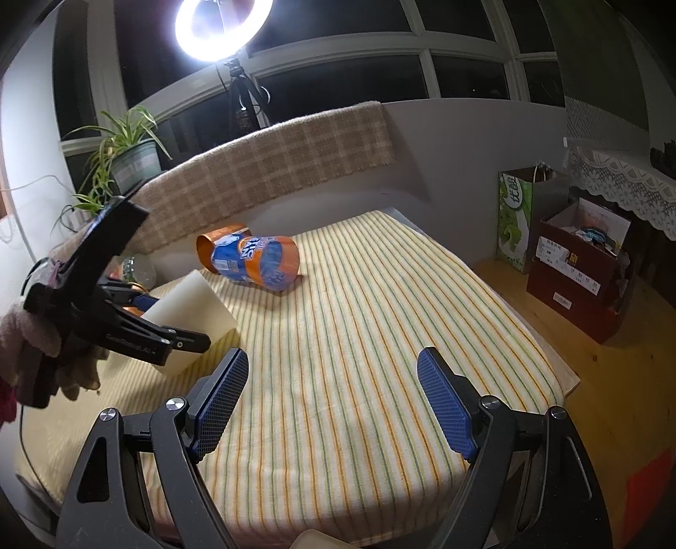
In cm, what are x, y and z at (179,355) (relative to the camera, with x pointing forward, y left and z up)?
(20.2, 14.1, -6.9)

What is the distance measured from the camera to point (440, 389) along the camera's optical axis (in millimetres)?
84

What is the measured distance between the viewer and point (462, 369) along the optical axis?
16.2cm

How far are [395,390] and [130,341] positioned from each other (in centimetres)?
18.8

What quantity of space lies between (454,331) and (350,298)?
11.1 centimetres

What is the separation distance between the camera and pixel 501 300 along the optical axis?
19.7 cm

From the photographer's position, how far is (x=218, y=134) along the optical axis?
0.97 m

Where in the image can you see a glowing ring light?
(223,28)

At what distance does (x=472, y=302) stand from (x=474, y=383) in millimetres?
86

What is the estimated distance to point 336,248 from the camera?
1.185ft

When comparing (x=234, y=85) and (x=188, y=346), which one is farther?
(x=234, y=85)

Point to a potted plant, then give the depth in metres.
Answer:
(128,158), 0.414 metres

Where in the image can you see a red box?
(579, 263)

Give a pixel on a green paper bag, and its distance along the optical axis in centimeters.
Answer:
(521, 217), 48.0 centimeters

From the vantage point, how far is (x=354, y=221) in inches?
16.64

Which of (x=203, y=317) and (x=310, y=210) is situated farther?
(x=310, y=210)

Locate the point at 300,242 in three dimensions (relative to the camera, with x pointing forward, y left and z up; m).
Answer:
(0.410, 0.052, 0.062)

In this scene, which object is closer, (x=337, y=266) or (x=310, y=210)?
(x=337, y=266)

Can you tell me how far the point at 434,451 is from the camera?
121 mm

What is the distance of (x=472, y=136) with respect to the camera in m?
0.45

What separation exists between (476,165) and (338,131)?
33.2cm
